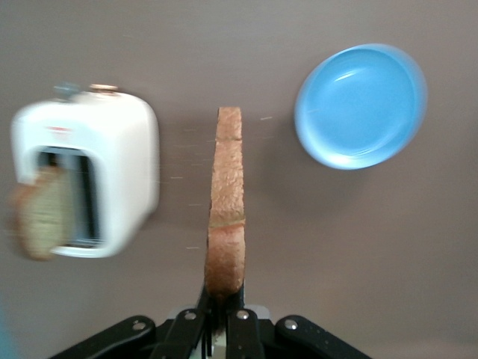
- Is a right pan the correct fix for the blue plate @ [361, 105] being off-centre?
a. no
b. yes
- b
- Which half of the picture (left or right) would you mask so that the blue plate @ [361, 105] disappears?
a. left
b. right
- b
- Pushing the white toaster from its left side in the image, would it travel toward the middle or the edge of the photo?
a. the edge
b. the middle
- b
